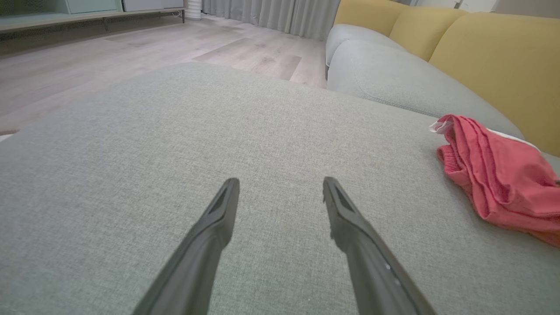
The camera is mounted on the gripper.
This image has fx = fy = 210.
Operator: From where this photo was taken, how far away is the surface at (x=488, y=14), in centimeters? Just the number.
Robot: 101.8
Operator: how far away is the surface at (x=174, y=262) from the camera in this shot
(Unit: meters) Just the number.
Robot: 0.063
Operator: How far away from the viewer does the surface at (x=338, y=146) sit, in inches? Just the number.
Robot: 9.9
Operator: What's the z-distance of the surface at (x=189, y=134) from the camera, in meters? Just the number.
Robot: 0.228
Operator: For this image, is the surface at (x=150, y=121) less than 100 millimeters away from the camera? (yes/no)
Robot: No.
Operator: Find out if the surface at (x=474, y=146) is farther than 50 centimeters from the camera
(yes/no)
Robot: No.
